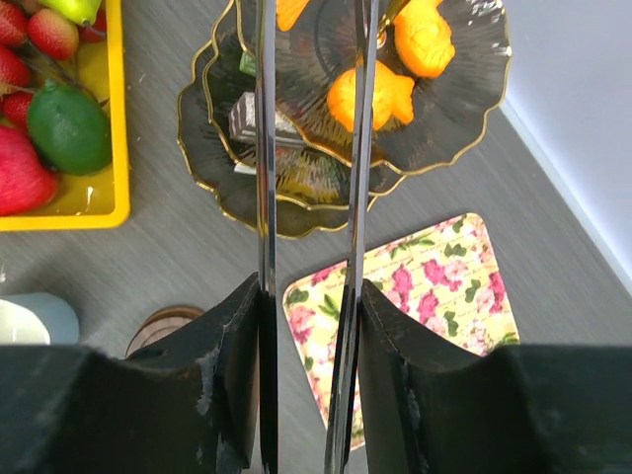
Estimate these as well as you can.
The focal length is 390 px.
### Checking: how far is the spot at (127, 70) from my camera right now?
40.6 cm or so.

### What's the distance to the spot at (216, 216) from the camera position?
Maybe 43.0 cm.

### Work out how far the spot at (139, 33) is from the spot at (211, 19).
They're about 8.0 cm apart.

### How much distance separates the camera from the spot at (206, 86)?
The camera is 29.2 cm from the spot at (206, 86).

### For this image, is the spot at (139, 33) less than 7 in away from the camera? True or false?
False.

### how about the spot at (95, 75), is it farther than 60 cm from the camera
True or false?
False.

